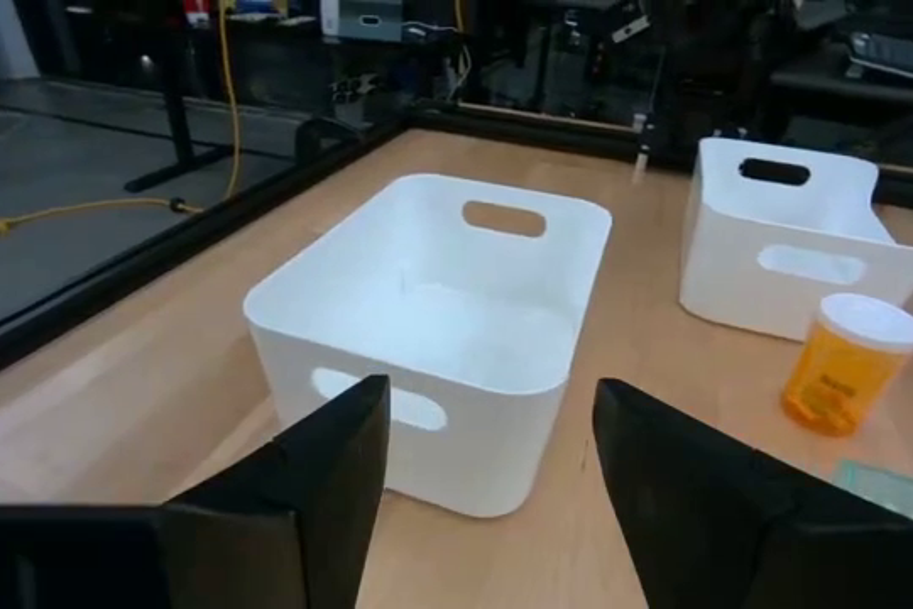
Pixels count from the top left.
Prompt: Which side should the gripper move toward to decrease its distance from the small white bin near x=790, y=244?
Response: right

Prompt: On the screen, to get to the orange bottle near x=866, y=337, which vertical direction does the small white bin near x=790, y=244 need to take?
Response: down

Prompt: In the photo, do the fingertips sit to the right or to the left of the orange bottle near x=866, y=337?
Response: left

